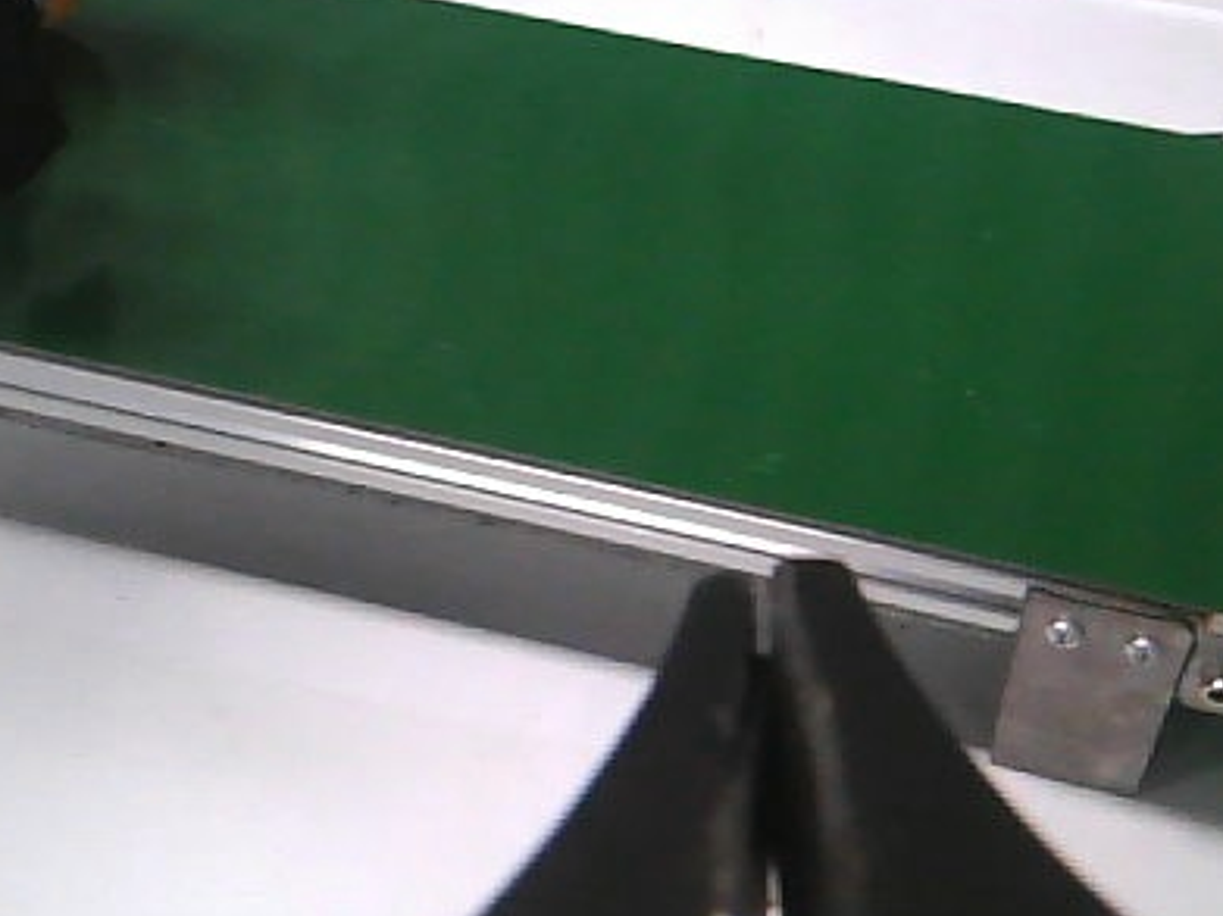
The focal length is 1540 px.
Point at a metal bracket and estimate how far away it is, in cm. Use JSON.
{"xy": [1096, 670], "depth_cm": 31.9}
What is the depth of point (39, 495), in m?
0.39
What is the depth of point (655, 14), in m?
0.55
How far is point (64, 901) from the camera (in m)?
0.33
